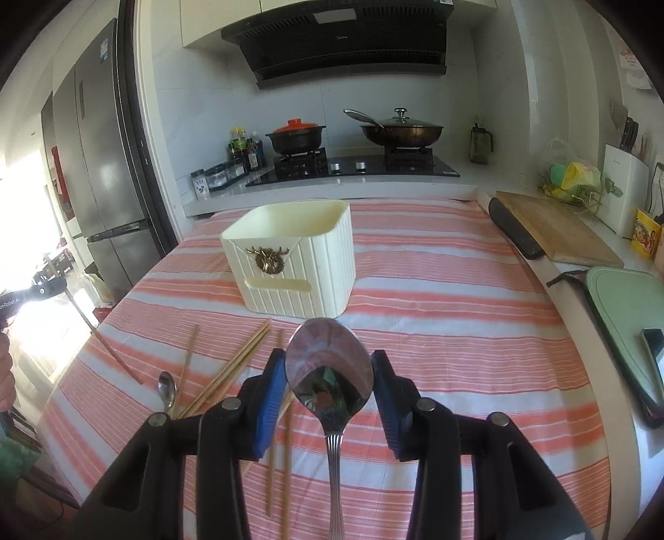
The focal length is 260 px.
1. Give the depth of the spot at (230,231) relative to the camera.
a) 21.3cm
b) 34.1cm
b)
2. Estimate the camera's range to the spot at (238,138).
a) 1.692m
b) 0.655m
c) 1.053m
c)
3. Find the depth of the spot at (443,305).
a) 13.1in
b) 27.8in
a)
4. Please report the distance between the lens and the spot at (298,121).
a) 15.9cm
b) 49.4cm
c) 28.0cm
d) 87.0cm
d)
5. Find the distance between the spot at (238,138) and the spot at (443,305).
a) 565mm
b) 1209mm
b)
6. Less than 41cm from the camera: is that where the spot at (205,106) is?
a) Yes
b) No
b)
